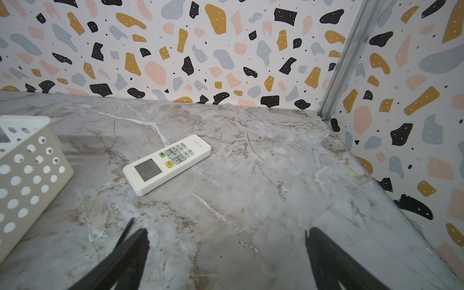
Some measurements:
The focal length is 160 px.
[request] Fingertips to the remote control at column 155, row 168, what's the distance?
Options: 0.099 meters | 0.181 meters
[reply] 0.181 meters
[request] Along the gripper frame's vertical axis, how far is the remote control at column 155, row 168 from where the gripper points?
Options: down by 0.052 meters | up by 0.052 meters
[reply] down by 0.052 meters
